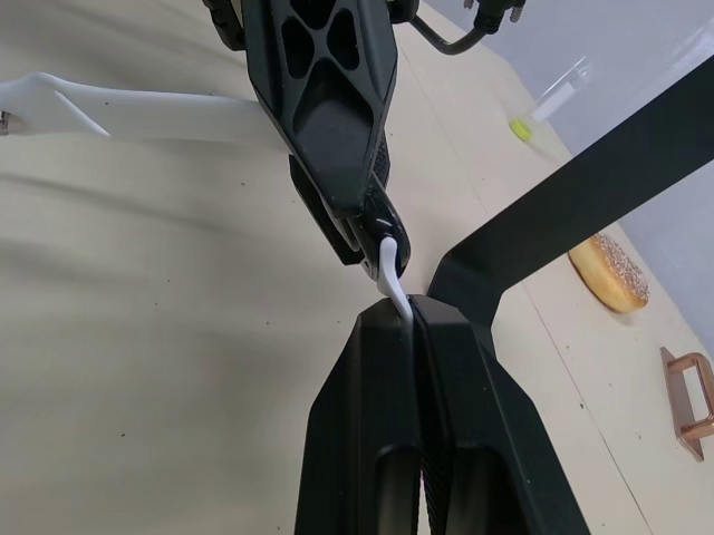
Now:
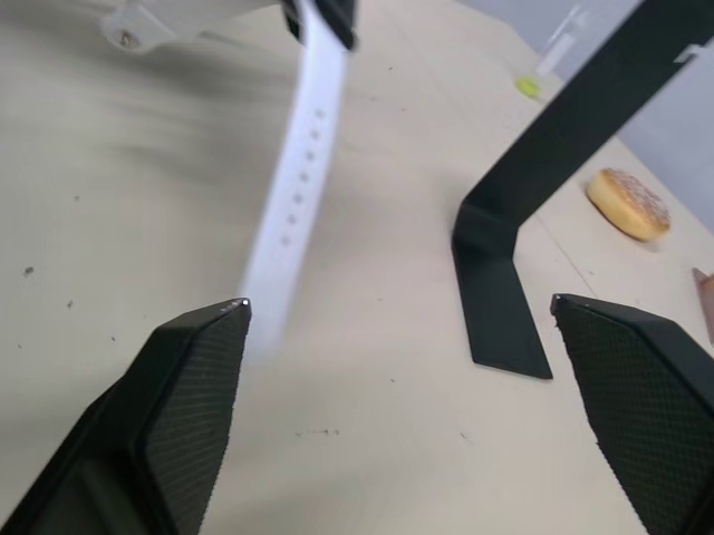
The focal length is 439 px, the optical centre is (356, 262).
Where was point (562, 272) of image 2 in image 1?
[539, 344]
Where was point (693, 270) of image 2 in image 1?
[662, 349]
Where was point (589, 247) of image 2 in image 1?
[568, 316]
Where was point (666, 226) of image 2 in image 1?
[644, 302]
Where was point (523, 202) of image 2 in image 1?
[513, 267]
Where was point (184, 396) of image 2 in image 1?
on the gripper
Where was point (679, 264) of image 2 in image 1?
[651, 342]
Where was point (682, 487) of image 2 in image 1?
on the gripper
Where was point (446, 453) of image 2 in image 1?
out of view
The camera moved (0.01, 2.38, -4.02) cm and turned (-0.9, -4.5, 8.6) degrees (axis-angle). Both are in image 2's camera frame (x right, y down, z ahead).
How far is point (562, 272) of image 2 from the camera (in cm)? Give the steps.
Match in image 1: (539, 344)
Lens distortion: small
With the camera's turn undone = (539, 344) rotated by (0.9, 4.5, -8.6) degrees = (591, 308)
Shift in y = 308 - 272 = 36 px
Pixels from centre = 308 - 262 = 46 px
Depth = (focal length * move down - pixels from centre * move ahead) / shift = (439 * 2.38 - 46 * (-4.02)) / 36 = (1044.82 - (-184.92)) / 36 = 1229.74 / 36 = 34.2 cm
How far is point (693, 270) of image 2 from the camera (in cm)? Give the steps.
Match in image 1: (662, 349)
Lens distortion: too large to triangulate
Depth by eye: about 47.2 cm
